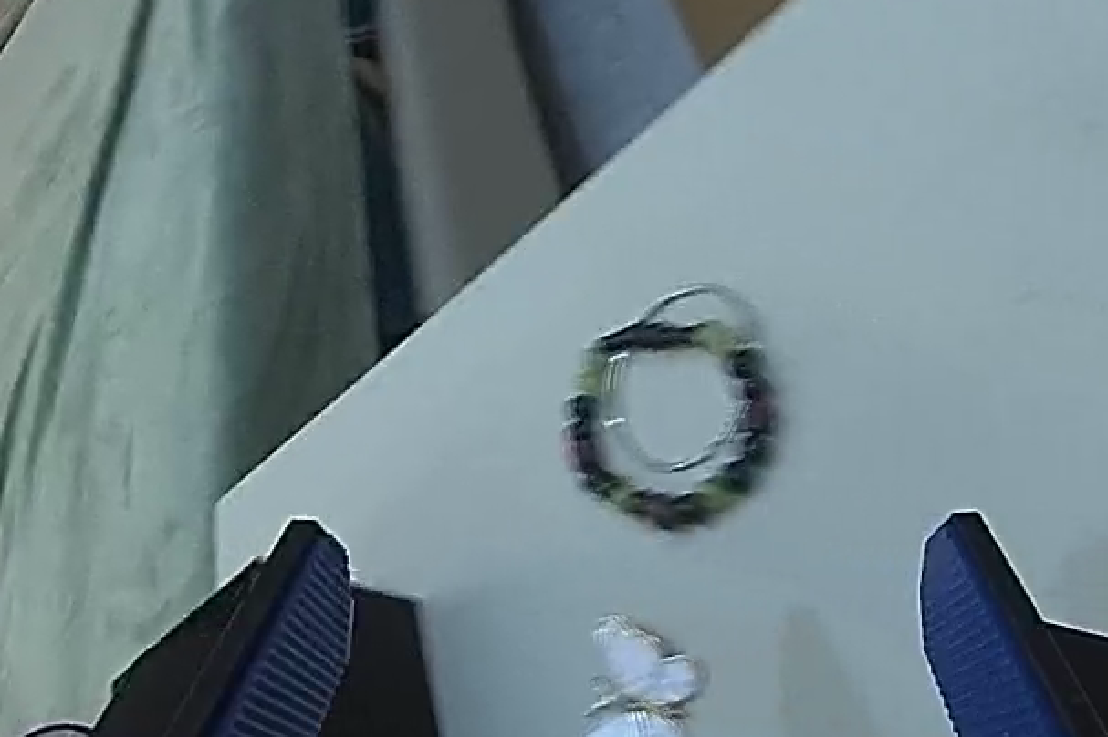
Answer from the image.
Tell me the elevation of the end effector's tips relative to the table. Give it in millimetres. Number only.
116
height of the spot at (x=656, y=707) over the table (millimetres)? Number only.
0
